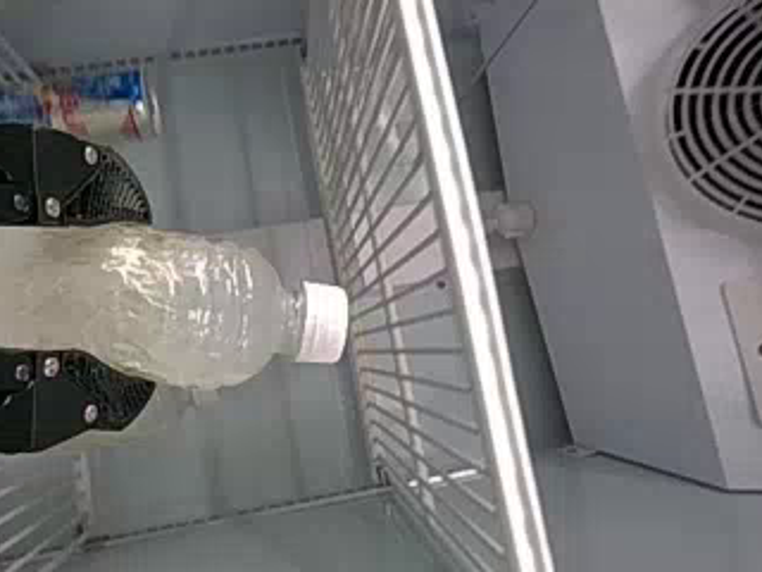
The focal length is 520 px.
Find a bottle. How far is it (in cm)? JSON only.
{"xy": [170, 303], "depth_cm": 15.4}
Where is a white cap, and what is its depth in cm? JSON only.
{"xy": [325, 299], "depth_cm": 17.1}
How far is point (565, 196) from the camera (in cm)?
45.2
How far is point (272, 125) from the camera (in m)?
0.566
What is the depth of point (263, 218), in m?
0.555
